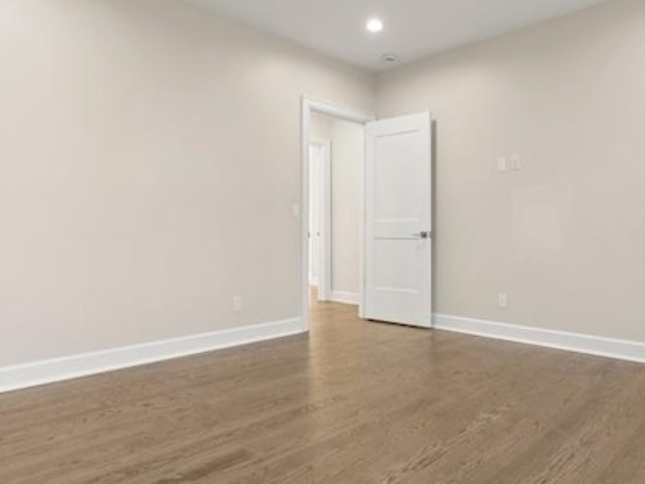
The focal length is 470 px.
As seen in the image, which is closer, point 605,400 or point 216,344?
point 605,400

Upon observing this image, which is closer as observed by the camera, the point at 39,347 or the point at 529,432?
the point at 529,432

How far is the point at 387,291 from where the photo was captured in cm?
500

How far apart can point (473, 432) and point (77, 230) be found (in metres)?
2.78

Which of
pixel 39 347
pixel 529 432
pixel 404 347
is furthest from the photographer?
pixel 404 347

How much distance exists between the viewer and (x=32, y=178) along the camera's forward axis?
10.3ft

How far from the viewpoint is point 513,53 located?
13.2ft

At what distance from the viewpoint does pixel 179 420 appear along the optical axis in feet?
8.12

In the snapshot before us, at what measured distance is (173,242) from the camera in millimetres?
3756

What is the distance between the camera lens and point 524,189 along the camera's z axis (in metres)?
3.97

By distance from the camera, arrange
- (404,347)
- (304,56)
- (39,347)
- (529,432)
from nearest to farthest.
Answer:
(529,432)
(39,347)
(404,347)
(304,56)

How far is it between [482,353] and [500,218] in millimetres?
1299

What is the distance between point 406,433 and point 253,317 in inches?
90.1

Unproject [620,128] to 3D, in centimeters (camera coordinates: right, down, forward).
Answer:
(231, -88, 336)

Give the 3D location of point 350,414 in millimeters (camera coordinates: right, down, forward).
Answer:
(158, 898, 2450)

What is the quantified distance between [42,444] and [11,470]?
235mm

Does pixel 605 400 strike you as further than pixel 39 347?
No

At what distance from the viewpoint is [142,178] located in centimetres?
360

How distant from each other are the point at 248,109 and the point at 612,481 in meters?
3.69

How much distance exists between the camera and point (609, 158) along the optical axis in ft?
11.2

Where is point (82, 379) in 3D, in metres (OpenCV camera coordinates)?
(-1.53, 0.89, 3.24)

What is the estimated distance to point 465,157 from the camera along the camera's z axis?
174 inches

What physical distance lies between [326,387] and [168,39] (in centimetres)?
285
